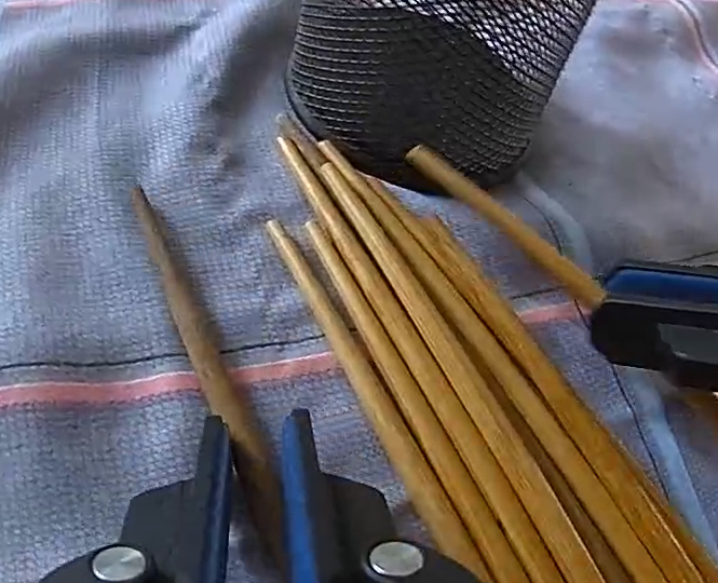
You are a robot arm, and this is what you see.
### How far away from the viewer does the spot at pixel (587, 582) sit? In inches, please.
4.8 in.

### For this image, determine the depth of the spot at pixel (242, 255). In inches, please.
6.2 in.

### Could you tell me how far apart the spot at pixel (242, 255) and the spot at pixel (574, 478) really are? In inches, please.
3.7 in.

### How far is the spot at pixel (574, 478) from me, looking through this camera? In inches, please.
5.5 in.

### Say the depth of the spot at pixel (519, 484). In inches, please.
5.3 in.

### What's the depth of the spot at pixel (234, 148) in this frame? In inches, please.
6.9 in.

